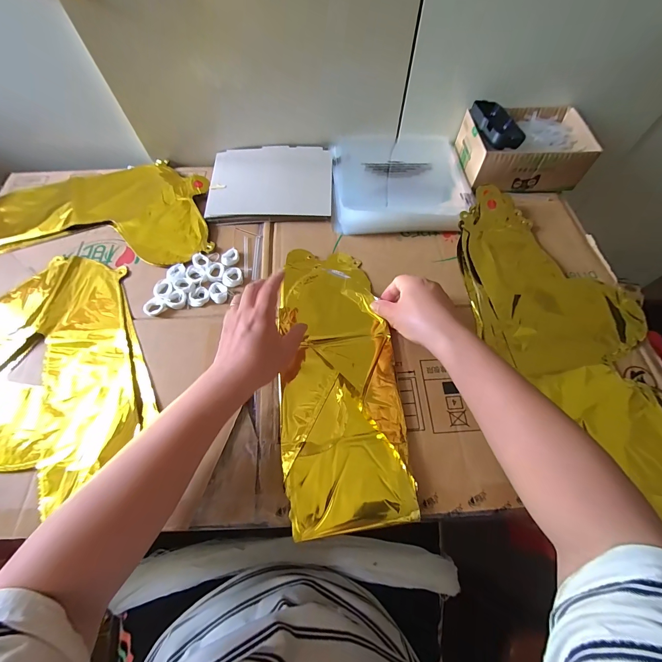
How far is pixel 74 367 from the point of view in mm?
389

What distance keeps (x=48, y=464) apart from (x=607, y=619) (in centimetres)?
50.5

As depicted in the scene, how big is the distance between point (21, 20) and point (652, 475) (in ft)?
4.684

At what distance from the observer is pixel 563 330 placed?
16.19 inches

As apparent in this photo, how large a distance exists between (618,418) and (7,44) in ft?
4.556

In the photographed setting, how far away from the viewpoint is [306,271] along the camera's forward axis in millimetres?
450

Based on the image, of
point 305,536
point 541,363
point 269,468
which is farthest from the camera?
point 541,363

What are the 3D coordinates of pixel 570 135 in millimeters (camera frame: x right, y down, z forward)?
(413, -337, 530)

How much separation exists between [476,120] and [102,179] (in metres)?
0.663

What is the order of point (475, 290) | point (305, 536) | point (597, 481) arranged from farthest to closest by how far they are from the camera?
point (475, 290) > point (305, 536) > point (597, 481)

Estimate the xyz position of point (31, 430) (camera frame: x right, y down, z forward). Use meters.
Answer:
(-0.347, 0.115, 0.356)

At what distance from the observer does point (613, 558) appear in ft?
0.684

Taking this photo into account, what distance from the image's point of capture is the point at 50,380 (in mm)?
385

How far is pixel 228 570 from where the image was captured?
0.432m

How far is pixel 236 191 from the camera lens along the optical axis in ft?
1.713

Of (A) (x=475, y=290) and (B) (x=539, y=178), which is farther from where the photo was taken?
(B) (x=539, y=178)

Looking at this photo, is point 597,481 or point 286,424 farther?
point 286,424

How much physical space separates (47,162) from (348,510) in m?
1.266

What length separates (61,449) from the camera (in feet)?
1.142

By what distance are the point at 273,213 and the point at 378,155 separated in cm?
24.1

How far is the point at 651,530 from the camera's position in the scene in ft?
0.715

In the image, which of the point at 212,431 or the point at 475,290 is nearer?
the point at 212,431

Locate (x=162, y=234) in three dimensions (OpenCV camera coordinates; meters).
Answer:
(-0.268, -0.154, 0.489)
